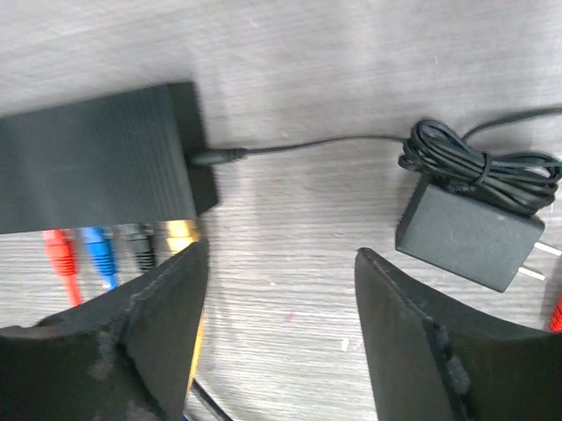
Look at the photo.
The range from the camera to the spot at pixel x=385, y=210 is 7.4 in.
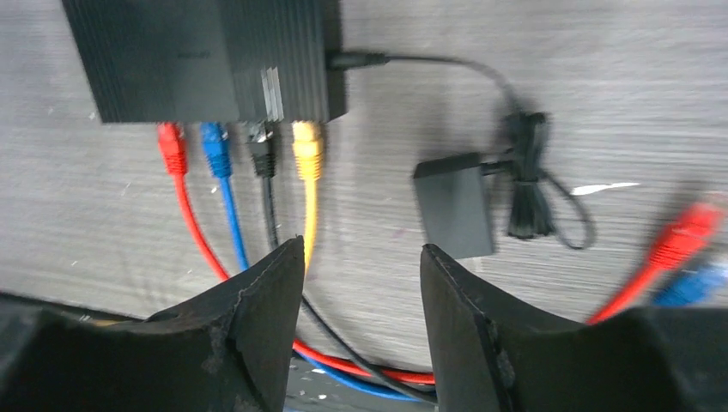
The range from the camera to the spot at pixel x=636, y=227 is 7.5 in.
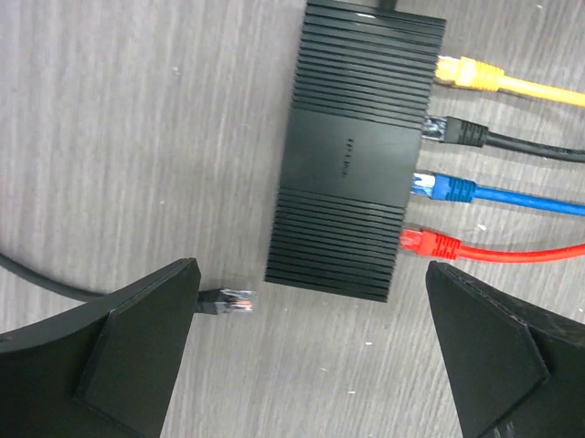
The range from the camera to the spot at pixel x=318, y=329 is 9.3 in.
